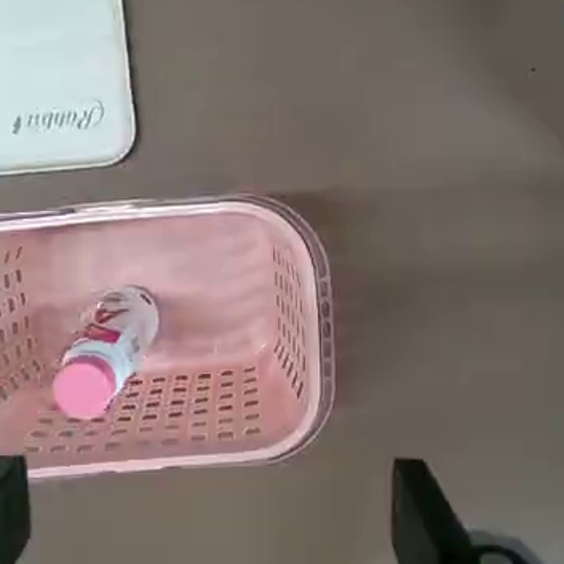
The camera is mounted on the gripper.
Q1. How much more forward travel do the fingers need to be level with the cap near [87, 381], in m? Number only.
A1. 0.249

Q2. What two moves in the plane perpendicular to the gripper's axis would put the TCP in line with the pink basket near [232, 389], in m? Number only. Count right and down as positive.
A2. [-0.012, 0.112]

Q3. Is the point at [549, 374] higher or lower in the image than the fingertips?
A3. higher

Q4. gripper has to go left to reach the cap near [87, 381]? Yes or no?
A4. yes

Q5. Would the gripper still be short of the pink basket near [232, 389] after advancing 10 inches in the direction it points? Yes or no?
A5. yes

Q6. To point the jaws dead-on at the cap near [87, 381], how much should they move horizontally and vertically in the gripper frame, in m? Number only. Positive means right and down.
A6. [-0.103, 0.058]

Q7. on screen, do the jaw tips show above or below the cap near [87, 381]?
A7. below

